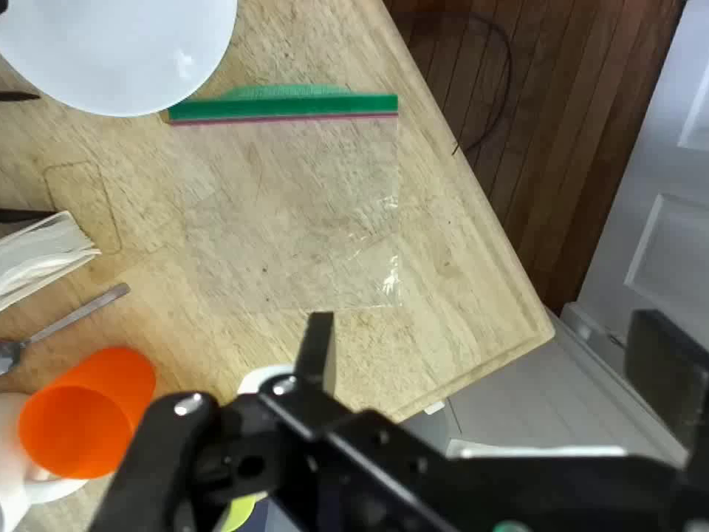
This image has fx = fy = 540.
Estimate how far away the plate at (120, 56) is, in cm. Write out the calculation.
Real span ≈ 14.4 cm
Edge pixels: (4, 58), (221, 58)
Apparent span = 221 − 4 = 217 px
Depth = focal length × real span / apparent span = 540 × 14.4 / 217 = 35.8 cm
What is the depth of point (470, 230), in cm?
43.6
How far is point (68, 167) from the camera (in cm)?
40.1
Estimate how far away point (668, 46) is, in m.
1.21
